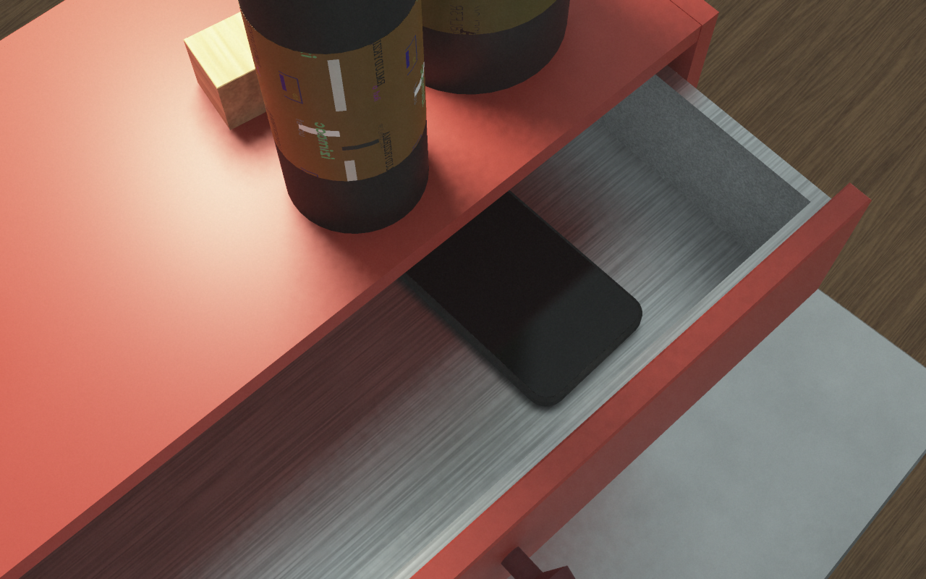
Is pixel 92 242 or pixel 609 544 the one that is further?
pixel 609 544

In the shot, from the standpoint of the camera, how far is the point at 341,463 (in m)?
0.525

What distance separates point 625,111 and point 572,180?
4.4 cm

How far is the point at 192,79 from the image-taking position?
502 millimetres

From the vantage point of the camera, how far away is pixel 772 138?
2.016 m

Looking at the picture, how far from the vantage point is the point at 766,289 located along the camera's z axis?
470mm

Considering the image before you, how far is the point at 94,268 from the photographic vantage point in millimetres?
460

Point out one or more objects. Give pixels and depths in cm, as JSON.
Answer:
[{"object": "cube", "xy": [227, 70], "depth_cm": 46.7}]

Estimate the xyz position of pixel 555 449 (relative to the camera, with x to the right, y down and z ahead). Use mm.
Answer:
(35, 61, 440)

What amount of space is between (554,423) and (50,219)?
237 millimetres

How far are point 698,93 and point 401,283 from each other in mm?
167

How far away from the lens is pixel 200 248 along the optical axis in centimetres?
46.4

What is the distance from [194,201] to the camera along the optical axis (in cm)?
47.4

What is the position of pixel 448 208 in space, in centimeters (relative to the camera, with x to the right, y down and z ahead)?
(-0.6, -3.3, 47.2)

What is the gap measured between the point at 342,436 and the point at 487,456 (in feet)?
0.221

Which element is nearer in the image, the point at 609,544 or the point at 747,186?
the point at 747,186

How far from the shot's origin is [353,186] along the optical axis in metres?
0.435

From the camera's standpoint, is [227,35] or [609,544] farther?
[609,544]
